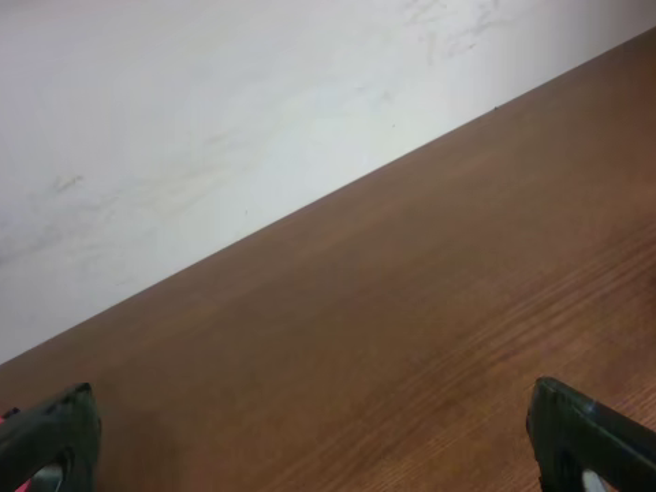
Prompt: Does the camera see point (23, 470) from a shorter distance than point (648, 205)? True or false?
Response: True

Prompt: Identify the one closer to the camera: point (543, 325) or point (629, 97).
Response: Point (543, 325)

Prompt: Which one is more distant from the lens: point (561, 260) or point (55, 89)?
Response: Point (55, 89)

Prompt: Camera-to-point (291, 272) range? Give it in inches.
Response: Approx. 20.3 in

